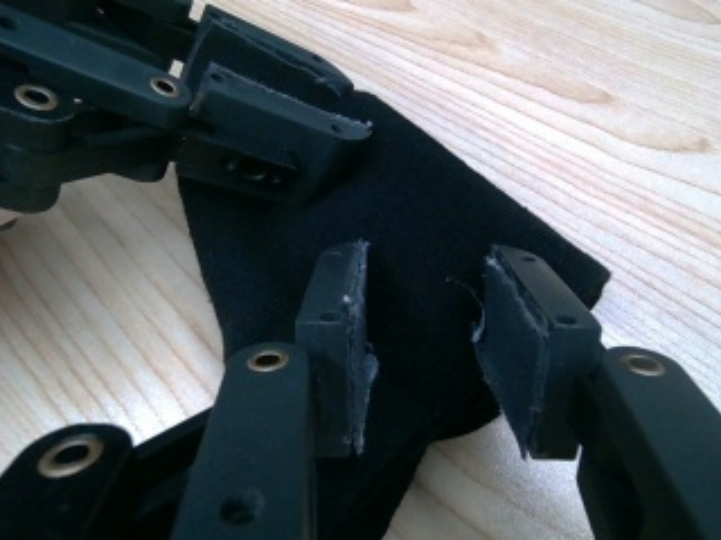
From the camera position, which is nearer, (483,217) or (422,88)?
(483,217)

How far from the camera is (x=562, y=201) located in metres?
0.14

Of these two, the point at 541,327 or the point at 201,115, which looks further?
the point at 201,115

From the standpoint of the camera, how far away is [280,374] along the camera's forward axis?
0.211 feet

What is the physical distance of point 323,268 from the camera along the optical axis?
0.283 ft

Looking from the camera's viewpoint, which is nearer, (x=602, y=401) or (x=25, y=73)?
(x=602, y=401)

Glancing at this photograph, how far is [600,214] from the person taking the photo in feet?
0.45

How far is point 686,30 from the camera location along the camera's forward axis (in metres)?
0.17

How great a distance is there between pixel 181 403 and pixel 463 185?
8.8 centimetres

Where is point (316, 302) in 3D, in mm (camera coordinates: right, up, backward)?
(-6, -5, -74)

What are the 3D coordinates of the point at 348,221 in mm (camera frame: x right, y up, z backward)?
(-3, 11, -107)

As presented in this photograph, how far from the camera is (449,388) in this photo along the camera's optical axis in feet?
0.30

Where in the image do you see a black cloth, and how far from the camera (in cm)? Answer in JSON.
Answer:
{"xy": [417, 226], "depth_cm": 10.4}

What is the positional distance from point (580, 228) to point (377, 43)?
103mm

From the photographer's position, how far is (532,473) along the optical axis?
0.355ft

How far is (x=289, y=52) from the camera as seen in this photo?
4.50 inches

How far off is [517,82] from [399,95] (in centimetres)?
4.0

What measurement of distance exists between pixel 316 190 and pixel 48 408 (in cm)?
9.1
